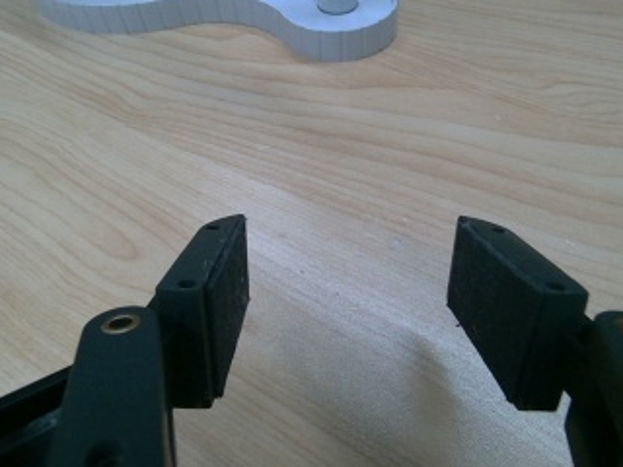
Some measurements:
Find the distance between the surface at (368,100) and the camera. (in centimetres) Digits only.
18.2
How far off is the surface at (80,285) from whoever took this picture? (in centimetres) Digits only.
13.7
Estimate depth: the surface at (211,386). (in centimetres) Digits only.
7.3
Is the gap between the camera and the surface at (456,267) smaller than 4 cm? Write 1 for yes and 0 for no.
0
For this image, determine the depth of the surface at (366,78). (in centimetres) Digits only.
19.2
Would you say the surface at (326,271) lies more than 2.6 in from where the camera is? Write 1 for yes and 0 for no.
1
